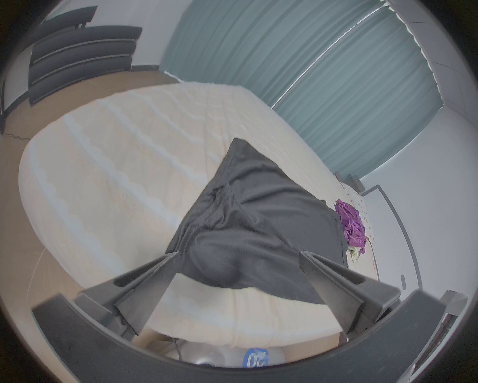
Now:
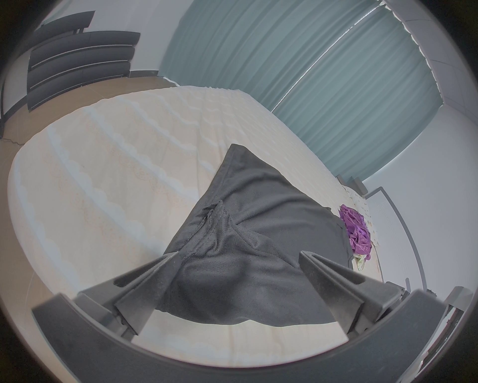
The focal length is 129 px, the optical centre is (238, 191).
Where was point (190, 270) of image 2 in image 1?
[200, 239]
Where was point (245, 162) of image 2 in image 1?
[246, 154]
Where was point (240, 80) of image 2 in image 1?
[241, 76]
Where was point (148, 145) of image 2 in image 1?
[161, 136]
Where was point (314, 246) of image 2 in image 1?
[308, 232]
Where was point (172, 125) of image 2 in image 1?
[181, 119]
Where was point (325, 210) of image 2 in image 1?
[320, 202]
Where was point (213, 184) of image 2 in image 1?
[219, 171]
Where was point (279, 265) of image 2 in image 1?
[276, 243]
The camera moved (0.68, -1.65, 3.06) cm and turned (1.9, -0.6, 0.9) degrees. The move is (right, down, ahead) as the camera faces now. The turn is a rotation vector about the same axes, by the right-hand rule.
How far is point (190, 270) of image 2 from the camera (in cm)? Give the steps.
Match in image 1: (200, 239)
Lens distortion: too large to triangulate
Estimated depth ≈ 11.2 cm
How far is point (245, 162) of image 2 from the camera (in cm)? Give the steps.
Match in image 1: (246, 154)
Lens distortion: small
With the camera's turn undone = (246, 154) rotated by (-1.9, 0.6, -0.9) degrees = (247, 158)
Shift in y = 158 - 162 = -4 px, too small to triangulate
Estimated depth ≈ 27.8 cm
